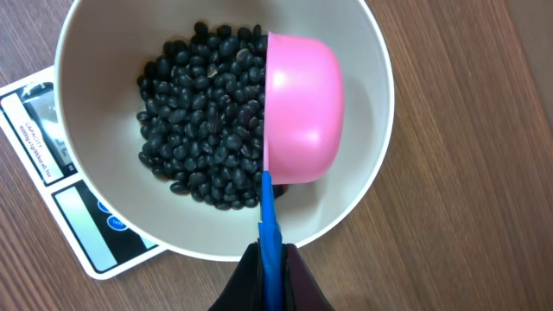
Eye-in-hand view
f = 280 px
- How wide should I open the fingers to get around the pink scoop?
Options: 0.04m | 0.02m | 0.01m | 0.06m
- 0.04m
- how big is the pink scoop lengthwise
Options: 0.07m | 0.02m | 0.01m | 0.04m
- 0.07m
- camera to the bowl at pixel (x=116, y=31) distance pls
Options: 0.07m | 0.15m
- 0.15m
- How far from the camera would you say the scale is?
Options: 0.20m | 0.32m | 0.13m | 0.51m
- 0.20m
